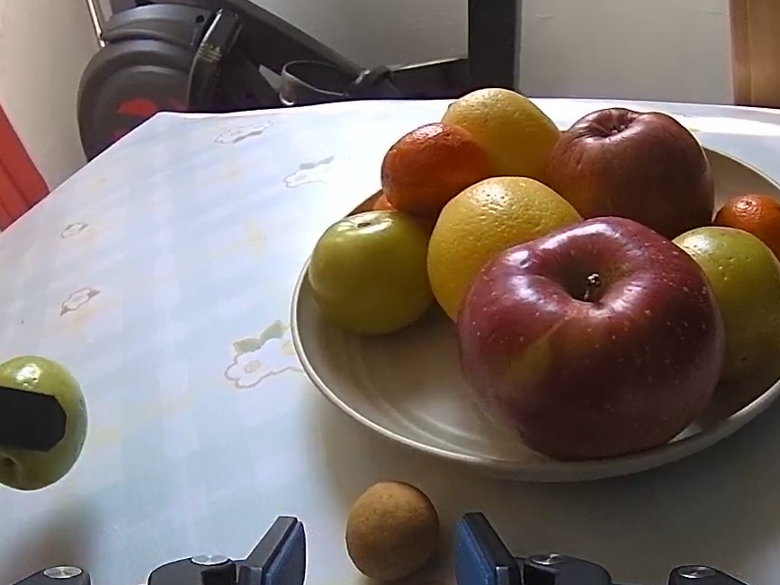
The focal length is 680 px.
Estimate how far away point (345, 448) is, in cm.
22.6
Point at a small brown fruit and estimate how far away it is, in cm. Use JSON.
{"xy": [393, 528], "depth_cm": 17.2}
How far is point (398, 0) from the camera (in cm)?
102.0
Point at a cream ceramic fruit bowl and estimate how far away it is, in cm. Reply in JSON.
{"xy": [403, 386], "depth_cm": 23.3}
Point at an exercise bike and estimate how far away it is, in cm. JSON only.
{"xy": [183, 45], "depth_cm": 88.3}
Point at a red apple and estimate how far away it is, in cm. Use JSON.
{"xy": [593, 341], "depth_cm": 14.2}
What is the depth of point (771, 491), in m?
0.167
